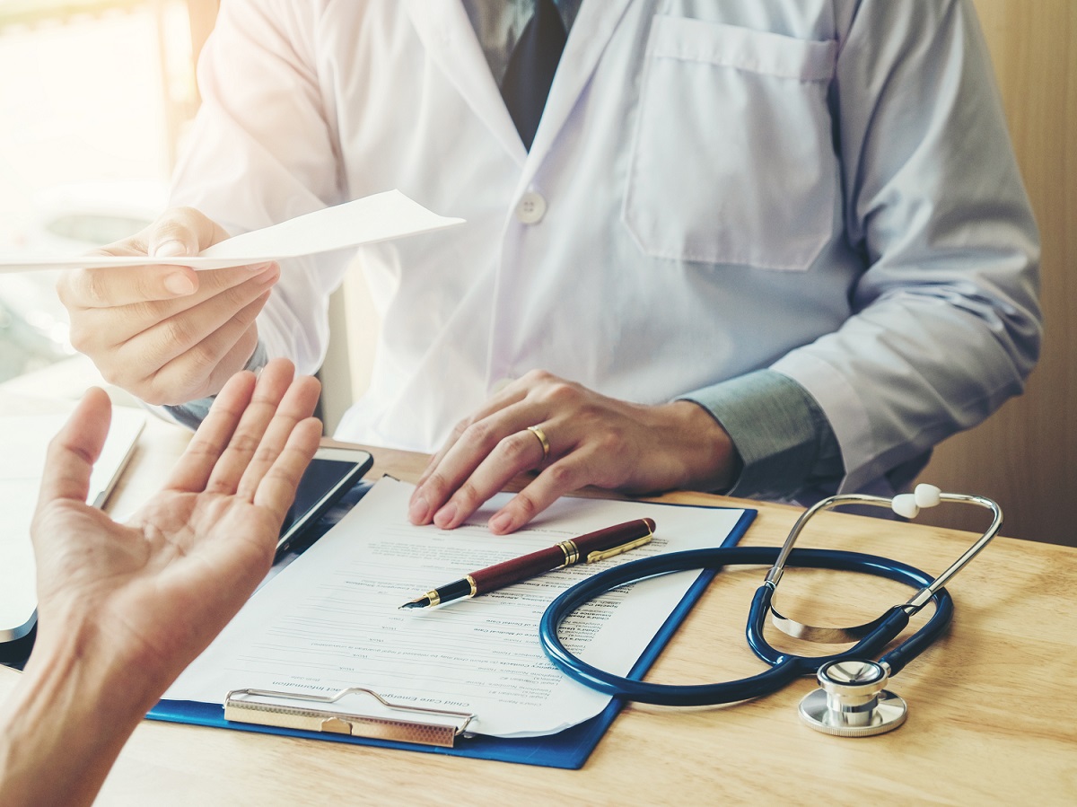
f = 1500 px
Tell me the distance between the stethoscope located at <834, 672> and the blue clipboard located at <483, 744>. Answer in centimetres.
15.9
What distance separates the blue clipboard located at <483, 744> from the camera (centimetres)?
66.4
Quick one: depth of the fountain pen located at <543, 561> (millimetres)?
806
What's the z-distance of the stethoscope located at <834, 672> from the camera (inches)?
26.4
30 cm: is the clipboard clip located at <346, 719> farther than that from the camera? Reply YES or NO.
YES.
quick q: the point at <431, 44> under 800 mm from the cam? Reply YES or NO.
NO.
